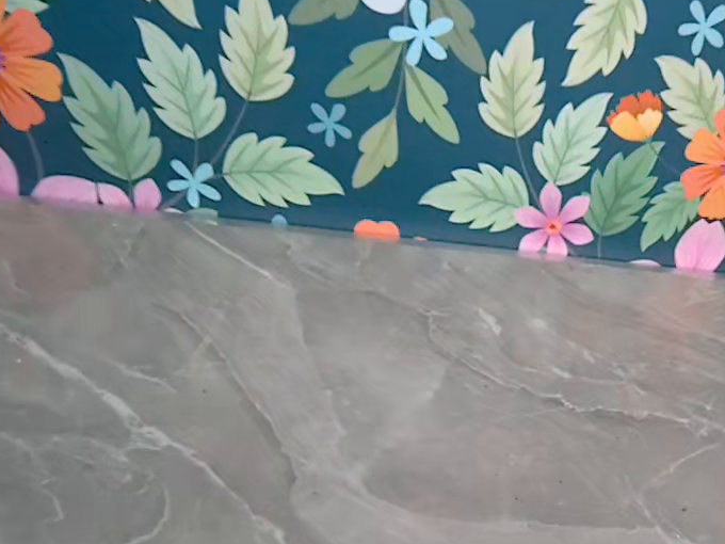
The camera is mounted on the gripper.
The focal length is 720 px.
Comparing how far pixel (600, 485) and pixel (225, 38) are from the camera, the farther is pixel (225, 38).
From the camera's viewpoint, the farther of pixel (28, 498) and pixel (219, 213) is pixel (219, 213).
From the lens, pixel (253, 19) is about 478 mm away.
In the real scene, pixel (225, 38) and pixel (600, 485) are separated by 337 mm, point to point.
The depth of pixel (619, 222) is 508 mm.
